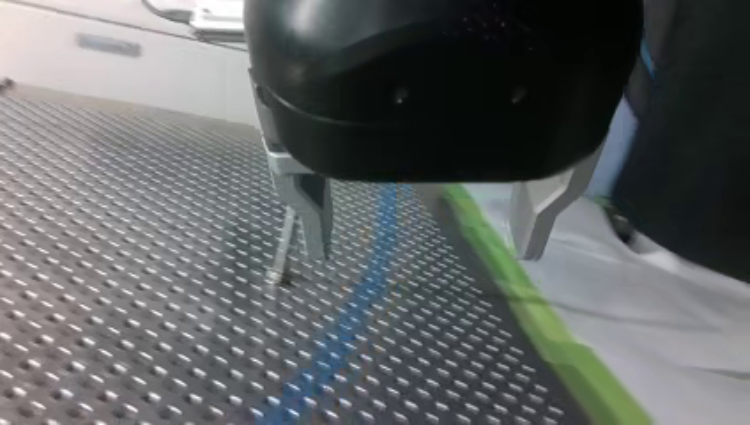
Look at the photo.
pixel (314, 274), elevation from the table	0.0 centimetres.
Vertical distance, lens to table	21.0 centimetres.
